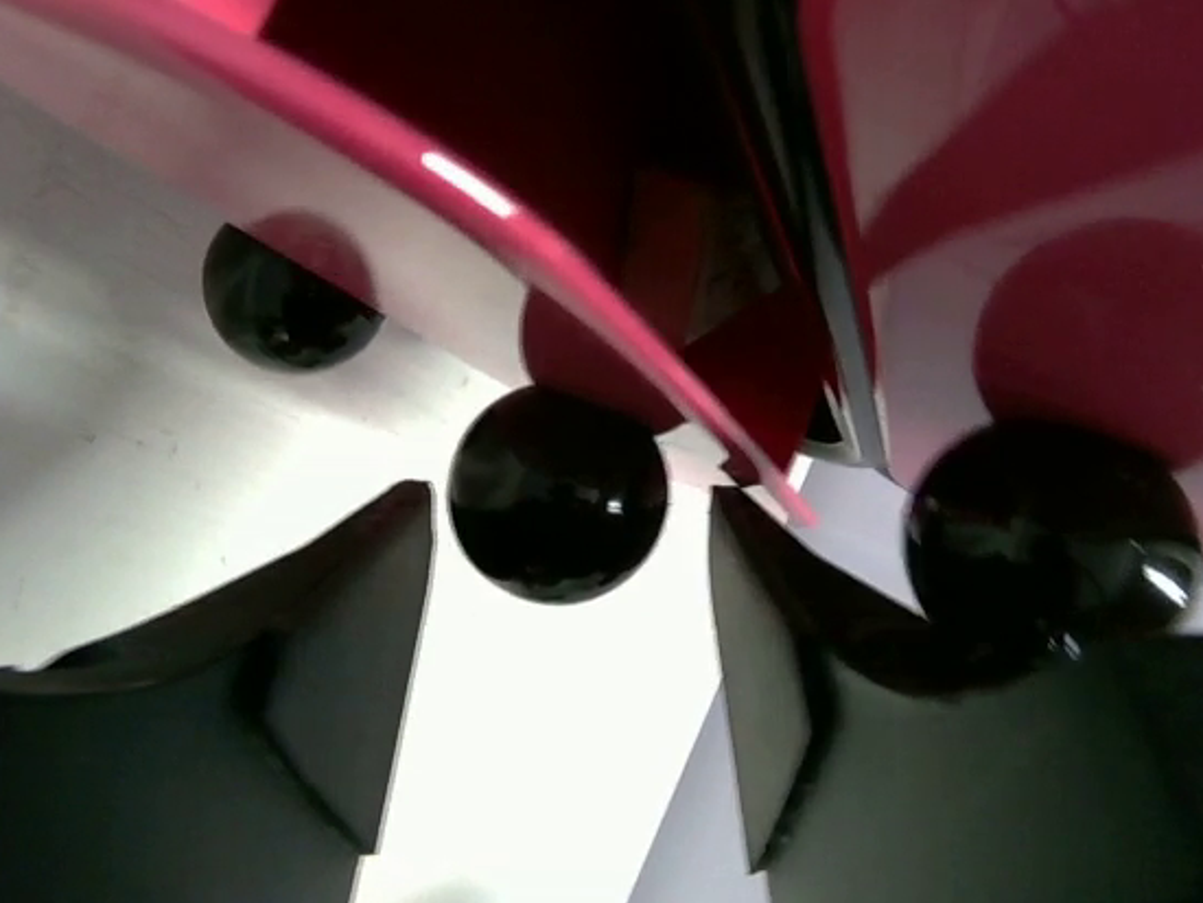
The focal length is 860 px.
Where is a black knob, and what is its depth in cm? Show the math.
Location: (558, 479)
Edges: (453, 462), (656, 537)
Size in the image = sqrt((656 - 453)^2 + (537 - 462)^2) = 216 px
Physical size: about 3.1 cm
Depth = focal length * physical size / size in the image = 860 * 3.1 / 216 = 12.3 cm
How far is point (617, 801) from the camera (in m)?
0.59
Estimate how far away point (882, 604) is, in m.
0.09
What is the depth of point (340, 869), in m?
0.10
